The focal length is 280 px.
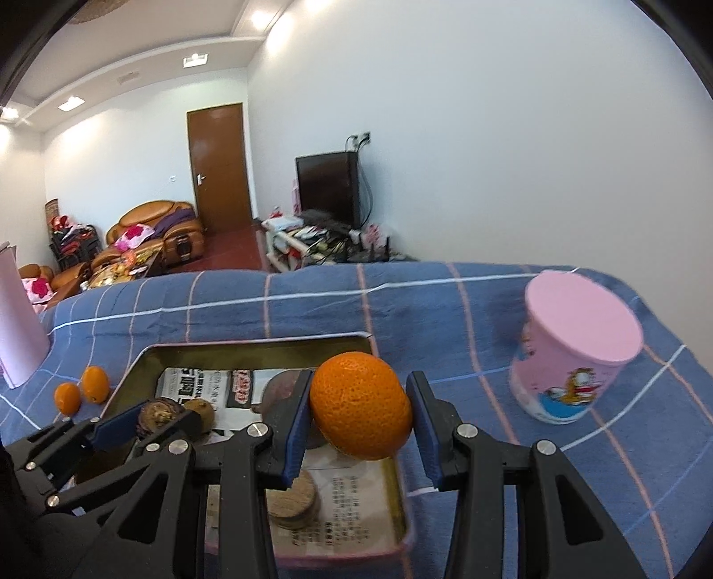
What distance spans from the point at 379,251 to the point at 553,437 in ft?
3.752

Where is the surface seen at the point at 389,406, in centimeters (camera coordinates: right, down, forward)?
(1.0, 3.5, 9.1)

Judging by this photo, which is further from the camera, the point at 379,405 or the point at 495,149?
the point at 495,149

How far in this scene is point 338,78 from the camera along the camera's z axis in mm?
1331

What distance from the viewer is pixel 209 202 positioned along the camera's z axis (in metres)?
3.470

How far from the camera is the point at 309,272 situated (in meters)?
0.259

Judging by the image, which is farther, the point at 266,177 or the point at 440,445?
the point at 266,177

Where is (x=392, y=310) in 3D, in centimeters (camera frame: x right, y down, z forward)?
(2.9, 0.3, 23.6)

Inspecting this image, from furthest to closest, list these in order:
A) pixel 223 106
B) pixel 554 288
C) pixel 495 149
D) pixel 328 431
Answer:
pixel 223 106, pixel 495 149, pixel 554 288, pixel 328 431

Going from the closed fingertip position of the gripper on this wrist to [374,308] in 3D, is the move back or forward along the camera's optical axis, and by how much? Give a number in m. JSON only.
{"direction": "forward", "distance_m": 0.107}

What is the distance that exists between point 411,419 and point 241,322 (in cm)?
19.1

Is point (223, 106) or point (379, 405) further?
point (223, 106)

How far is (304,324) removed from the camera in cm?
23.3

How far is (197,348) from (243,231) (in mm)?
4036

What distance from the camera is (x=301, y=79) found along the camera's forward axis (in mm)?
1675

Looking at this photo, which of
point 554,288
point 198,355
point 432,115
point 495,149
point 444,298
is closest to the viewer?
point 554,288

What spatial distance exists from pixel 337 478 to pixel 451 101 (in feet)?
3.999

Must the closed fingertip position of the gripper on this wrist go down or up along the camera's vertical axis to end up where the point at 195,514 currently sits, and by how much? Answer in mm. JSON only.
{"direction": "down", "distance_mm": 19}

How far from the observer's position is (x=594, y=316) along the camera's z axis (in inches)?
5.44

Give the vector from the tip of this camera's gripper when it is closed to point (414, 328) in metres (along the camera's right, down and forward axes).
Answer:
(0.046, -0.018, 0.103)

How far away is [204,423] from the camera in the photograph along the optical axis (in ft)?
0.528

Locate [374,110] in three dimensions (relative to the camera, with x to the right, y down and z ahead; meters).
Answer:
(0.078, -1.066, 1.204)

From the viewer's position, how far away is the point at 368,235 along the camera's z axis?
136.0 centimetres

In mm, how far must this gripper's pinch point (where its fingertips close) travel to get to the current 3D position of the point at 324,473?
72

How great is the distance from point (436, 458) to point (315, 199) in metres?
1.873

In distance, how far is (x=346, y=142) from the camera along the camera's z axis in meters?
1.382

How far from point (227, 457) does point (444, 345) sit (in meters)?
0.202
